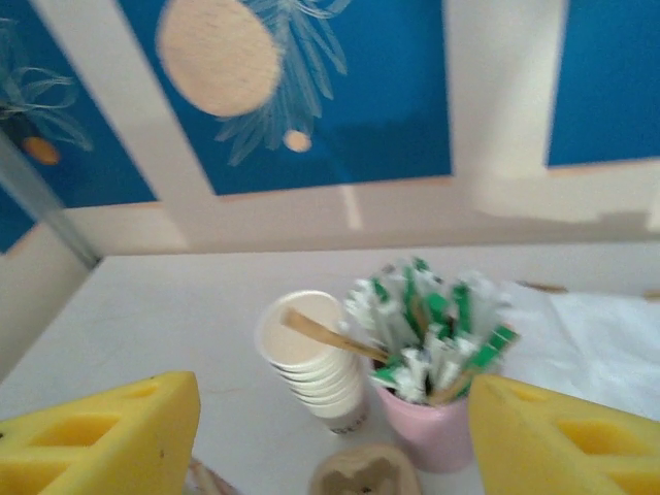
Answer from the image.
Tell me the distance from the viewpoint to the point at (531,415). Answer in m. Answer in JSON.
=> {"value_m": 0.070}
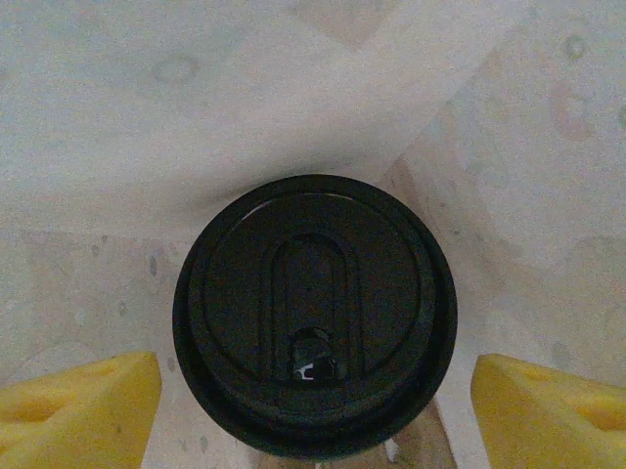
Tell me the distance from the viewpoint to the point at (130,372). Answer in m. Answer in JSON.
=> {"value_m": 0.081}
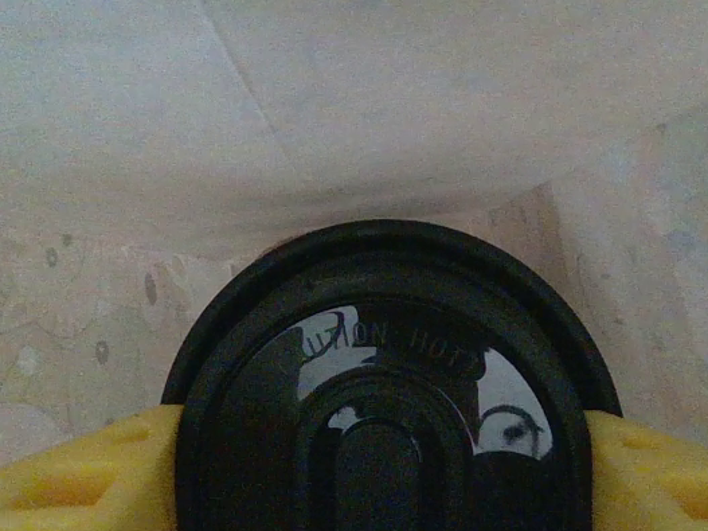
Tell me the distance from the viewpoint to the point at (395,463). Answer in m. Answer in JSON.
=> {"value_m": 0.079}
